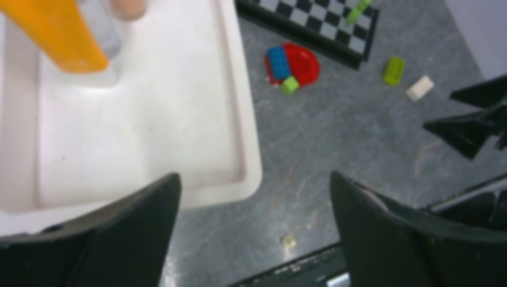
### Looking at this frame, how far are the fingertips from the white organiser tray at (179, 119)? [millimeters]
117 millimeters

